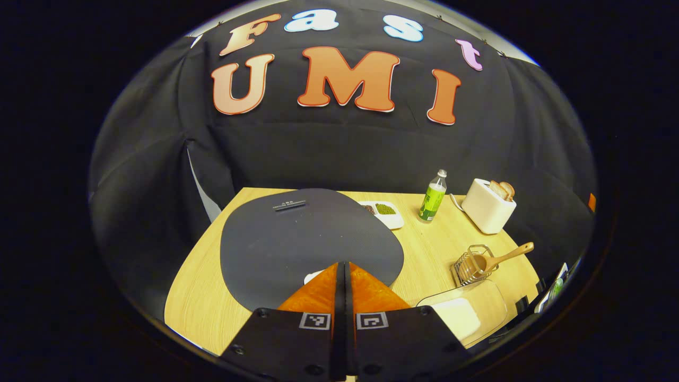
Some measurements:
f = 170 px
is the spot at pixel (242, 159) behind the rice cooker located at (313, 239) depth-wise
Reply YES or NO. YES.
How far away from the viewer does the spot at pixel (257, 168) sit in cm? 70.2 cm.
Tell me which of the spot at pixel (452, 236) and the spot at pixel (358, 172) sits nearer to the lens. The spot at pixel (452, 236).
Where along the depth axis is the spot at pixel (461, 270), counting from the camera in cm? 29.8 cm.
depth of the spot at pixel (343, 166)
Answer in cm. 66.1 cm.
What's the camera's distance to the spot at pixel (466, 218) in cm? 54.2 cm.
Using depth, how far is the spot at pixel (358, 172) from the spot at pixel (343, 166) in cm? 6.7 cm.
